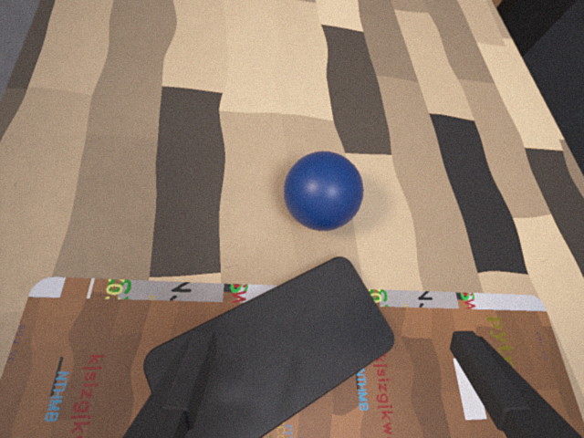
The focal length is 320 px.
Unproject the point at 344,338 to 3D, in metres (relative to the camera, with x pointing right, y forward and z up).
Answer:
(0.034, 0.206, -0.077)

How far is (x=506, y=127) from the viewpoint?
0.340 m

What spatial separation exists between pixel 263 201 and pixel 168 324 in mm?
108

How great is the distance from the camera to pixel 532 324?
24.7cm

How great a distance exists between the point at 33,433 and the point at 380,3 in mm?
503

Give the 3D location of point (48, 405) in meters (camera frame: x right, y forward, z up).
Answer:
(-0.130, 0.169, -0.100)

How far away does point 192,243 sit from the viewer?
221mm

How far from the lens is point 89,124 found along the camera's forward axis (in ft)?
0.800

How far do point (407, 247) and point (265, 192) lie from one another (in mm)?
122

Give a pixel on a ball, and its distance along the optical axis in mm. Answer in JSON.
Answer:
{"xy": [323, 191], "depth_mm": 198}

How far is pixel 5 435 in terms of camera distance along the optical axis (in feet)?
0.528

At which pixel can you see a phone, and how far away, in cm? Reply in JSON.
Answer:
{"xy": [282, 350], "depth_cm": 19.5}

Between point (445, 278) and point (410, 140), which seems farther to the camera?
point (410, 140)

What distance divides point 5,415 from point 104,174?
0.149 metres

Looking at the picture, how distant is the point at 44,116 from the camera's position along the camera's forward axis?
0.785 ft

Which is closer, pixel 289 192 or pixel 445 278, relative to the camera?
pixel 289 192

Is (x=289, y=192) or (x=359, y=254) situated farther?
(x=359, y=254)

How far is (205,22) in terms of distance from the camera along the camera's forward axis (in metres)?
0.316

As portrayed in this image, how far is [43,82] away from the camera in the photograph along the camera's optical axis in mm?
251
